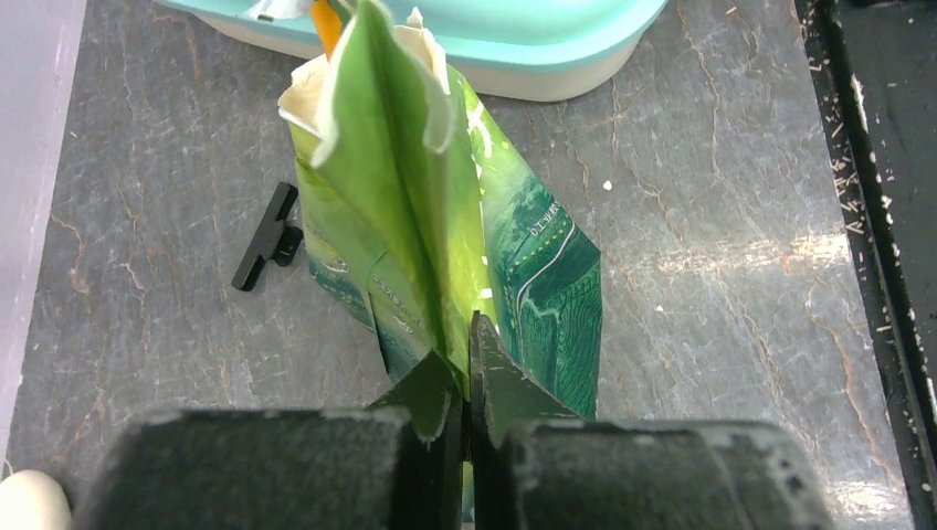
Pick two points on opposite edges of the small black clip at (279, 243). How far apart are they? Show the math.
Actual size ≈ 3.9 cm
Edge pixels: (255, 232), (295, 251)
Size in the image = √((295 - 255)² + (251 - 232)²) = 44 px
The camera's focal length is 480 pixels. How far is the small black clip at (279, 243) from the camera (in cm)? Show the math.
Depth = focal length · actual size / size in the image = 480 · 3.9 / 44 = 42.5 cm
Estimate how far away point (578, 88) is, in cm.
35.1
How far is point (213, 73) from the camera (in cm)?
47.6
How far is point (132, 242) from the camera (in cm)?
45.4
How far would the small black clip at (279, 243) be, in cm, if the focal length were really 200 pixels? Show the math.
Depth = focal length · actual size / size in the image = 200 · 3.9 / 44 = 17.7 cm
